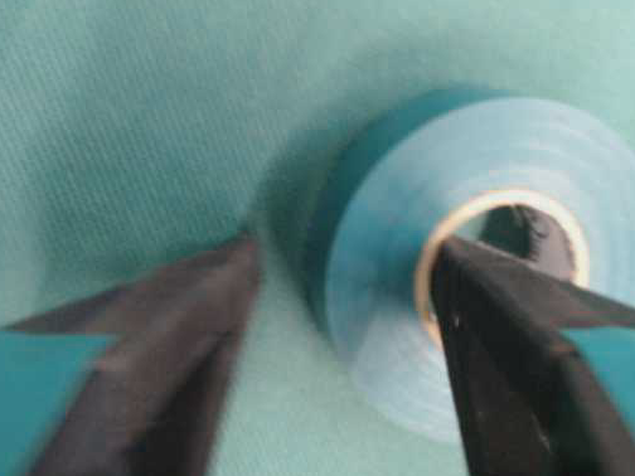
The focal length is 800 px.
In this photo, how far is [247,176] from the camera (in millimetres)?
161

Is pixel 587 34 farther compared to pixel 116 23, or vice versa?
pixel 587 34

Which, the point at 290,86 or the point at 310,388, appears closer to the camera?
the point at 290,86

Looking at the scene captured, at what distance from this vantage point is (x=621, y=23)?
17.4 centimetres

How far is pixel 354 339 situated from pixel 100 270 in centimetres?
5.2

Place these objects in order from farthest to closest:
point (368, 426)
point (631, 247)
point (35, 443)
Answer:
point (368, 426) → point (631, 247) → point (35, 443)

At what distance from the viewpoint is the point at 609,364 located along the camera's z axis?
0.091 meters

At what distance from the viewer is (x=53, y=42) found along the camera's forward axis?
143 millimetres

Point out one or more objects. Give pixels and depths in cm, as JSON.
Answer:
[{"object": "smooth teal tape", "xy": [384, 256], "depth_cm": 15.4}]

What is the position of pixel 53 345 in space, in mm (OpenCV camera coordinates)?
(-31, 13, 96)

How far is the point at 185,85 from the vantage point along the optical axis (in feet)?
0.498

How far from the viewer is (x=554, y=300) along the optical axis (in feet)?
0.378

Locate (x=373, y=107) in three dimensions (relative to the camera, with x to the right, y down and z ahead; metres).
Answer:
(0.011, -0.027, 0.164)

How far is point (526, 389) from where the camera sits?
0.312 feet

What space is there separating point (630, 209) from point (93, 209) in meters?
0.107

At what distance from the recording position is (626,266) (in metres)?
0.168

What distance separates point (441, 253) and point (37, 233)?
3.01 inches

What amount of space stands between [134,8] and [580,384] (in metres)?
0.103
